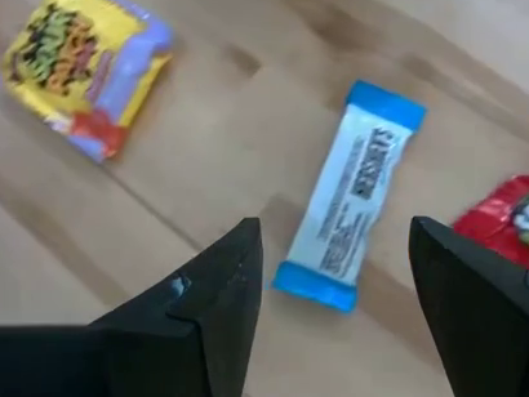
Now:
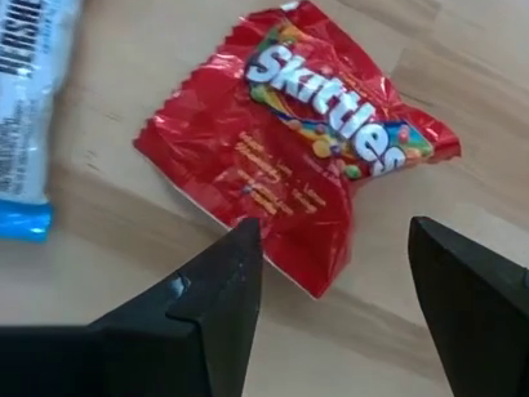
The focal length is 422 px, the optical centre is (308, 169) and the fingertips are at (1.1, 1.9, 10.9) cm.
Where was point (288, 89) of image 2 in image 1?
out of view
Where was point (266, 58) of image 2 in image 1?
out of view
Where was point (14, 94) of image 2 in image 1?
[357, 209]
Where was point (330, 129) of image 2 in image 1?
out of view
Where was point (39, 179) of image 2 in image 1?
[356, 269]
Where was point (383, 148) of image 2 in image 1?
out of view
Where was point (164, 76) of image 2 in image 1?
[447, 210]
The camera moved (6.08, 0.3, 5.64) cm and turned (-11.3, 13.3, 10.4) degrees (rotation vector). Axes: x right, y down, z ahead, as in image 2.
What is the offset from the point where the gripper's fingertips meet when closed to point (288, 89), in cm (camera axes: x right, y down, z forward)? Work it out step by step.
In image 1: out of view, so can't triangulate
Estimated depth ≈ 12.2 cm
Right of the camera = (x - centre x) · depth / focal length = (288 - 308) · 12.2 / 422 = -0.6 cm
Down from the camera = (y - centre y) · depth / focal length = (89 - 169) · 12.2 / 422 = -2.3 cm
From the fingertips = (right, down, depth) - fingertips = (-0.6, -2.3, 12.2) - (1.1, 1.9, 10.9) = (-1.7, -4.2, 1.3) cm
Between the fingers? no
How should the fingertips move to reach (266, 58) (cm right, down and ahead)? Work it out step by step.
In image 1: out of view, so can't triangulate
Estimated depth ≈ 12.7 cm
Right of the camera = (x - centre x) · depth / focal length = (266 - 308) · 12.7 / 422 = -1.3 cm
Down from the camera = (y - centre y) · depth / focal length = (58 - 169) · 12.7 / 422 = -3.3 cm
From the fingertips = (right, down, depth) - fingertips = (-1.3, -3.3, 12.7) - (1.1, 1.9, 10.9) = (-2.4, -5.2, 1.8) cm
Between the fingers? no
